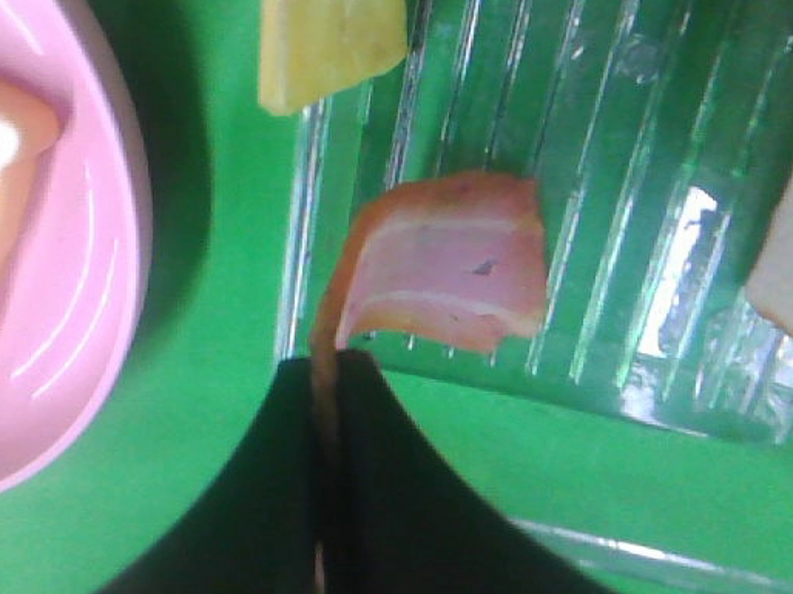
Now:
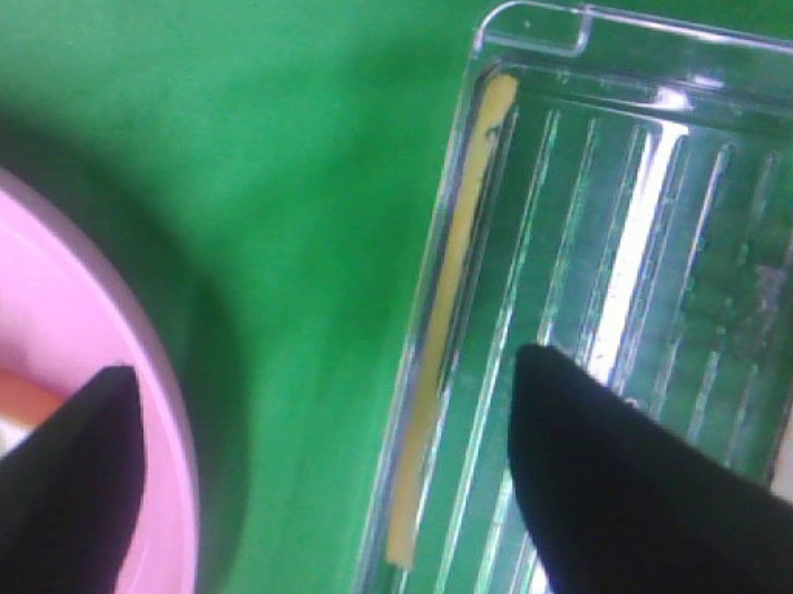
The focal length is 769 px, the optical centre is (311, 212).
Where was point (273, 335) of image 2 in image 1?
out of view
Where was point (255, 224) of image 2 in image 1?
out of view
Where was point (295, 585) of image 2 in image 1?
[271, 274]
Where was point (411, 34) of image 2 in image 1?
out of view
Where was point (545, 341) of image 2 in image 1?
out of view
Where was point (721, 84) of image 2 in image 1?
out of view
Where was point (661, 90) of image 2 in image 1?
out of view
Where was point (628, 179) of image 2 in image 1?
out of view
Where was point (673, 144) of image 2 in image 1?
out of view
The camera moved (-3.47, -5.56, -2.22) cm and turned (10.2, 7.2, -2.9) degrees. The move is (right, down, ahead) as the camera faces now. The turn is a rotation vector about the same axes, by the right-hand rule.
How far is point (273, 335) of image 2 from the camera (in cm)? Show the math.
In image 1: out of view, so can't triangulate
Depth: about 21.6 cm
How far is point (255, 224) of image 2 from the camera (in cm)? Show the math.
In image 1: out of view, so can't triangulate
Depth: about 21.2 cm
